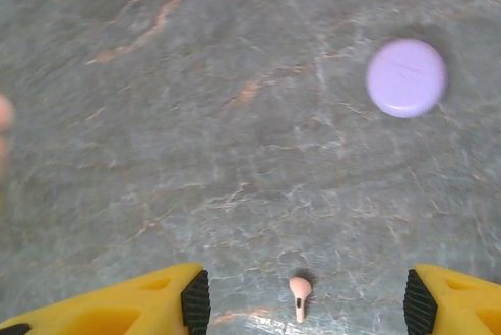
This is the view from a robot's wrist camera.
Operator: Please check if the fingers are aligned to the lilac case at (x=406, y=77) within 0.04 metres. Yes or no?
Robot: no
